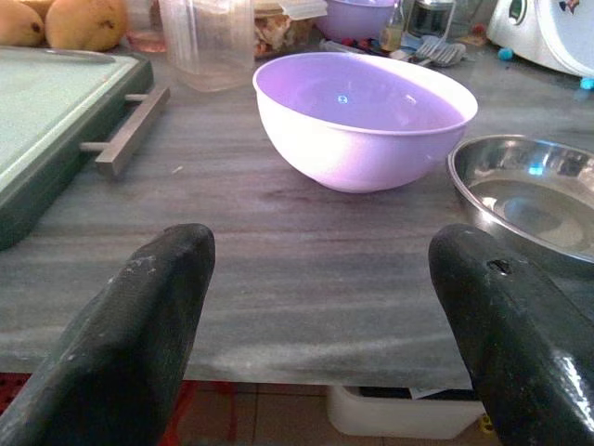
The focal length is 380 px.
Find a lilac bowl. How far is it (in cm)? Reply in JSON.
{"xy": [329, 124], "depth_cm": 18.6}
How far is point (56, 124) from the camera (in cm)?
25.5
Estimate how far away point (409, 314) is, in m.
0.176
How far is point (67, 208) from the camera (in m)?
0.217
